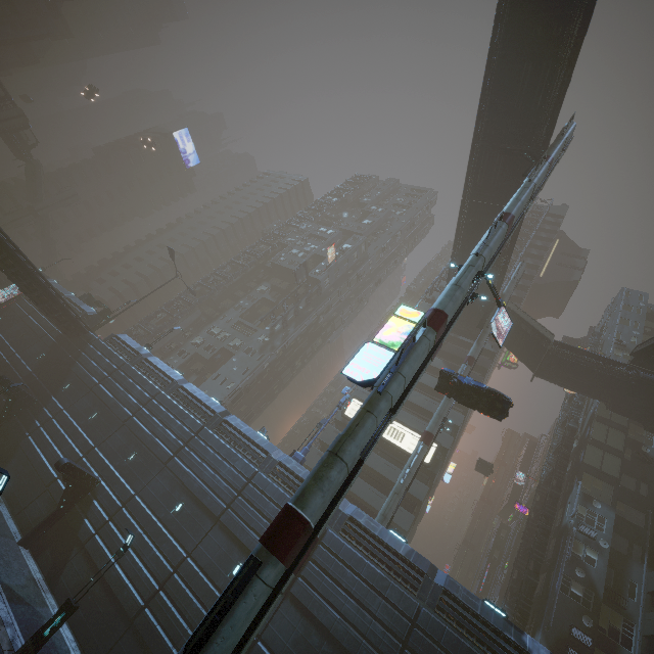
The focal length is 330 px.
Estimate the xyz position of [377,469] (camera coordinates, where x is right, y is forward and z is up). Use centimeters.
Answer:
(509, 3288, -1433)

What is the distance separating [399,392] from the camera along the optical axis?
11383 millimetres

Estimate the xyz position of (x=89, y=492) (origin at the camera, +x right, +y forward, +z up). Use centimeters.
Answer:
(-1640, 2258, -1139)

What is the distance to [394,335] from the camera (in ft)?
44.5

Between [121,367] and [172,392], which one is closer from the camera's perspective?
[172,392]

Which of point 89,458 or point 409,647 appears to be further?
point 89,458

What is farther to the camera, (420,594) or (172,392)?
(172,392)

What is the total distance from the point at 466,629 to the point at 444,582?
1973 millimetres

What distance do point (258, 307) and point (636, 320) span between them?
5462cm

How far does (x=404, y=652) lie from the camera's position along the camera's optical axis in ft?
51.1

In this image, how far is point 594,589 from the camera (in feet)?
80.5

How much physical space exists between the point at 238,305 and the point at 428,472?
133ft

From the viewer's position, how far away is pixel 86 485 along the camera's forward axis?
73.2 feet

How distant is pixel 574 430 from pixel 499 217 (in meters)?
30.0

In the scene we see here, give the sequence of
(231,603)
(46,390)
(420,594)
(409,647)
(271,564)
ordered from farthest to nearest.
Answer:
(46,390), (420,594), (409,647), (271,564), (231,603)

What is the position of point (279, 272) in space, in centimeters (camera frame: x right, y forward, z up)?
(-895, 6162, 1030)

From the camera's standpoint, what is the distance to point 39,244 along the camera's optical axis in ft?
247

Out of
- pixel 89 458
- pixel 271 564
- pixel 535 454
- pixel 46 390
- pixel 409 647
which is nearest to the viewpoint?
pixel 271 564

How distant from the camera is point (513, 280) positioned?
37.1 m

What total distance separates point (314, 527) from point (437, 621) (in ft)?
41.7

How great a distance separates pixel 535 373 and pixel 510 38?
29810 millimetres

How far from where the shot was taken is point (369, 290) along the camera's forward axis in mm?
69125

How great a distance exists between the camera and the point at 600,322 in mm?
50156
